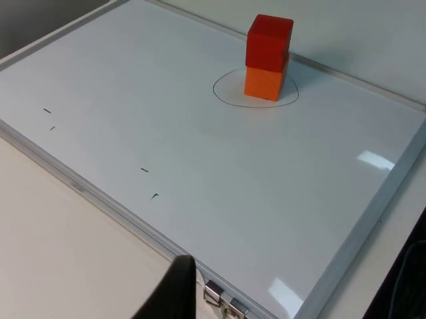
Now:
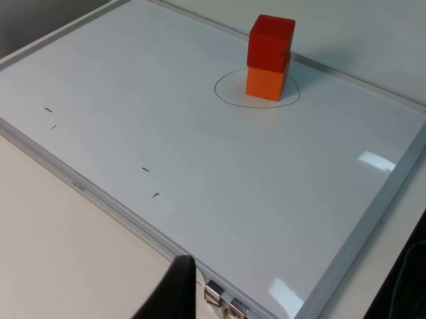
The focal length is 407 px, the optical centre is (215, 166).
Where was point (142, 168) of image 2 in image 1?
[141, 169]
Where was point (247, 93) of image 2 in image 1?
[245, 93]
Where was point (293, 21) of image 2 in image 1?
[291, 21]
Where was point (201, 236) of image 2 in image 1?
[200, 237]
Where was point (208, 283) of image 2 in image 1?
[207, 283]
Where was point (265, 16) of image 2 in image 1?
[263, 16]
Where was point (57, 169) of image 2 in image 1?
[56, 170]
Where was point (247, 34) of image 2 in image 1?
[245, 34]
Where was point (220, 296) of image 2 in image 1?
[220, 296]
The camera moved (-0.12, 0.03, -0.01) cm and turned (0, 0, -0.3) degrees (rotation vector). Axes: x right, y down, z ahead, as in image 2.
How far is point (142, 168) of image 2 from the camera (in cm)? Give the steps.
Same point in image 1: (141, 169)
Lens distortion: small
Corrected for the turn = (141, 169) rotated by (0, 0, 0.3) degrees = (141, 169)
Shift in x = 141 − 142 = -1 px, too small to triangulate
Depth by eye ≈ 51.6 cm
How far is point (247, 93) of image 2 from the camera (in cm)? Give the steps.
Same point in image 1: (245, 93)
Lens distortion: small
Corrected for the turn = (245, 93) rotated by (0, 0, 0.3) degrees = (245, 93)
Shift in x = 245 − 247 = -2 px, too small to triangulate
Depth by eye ≈ 60.1 cm
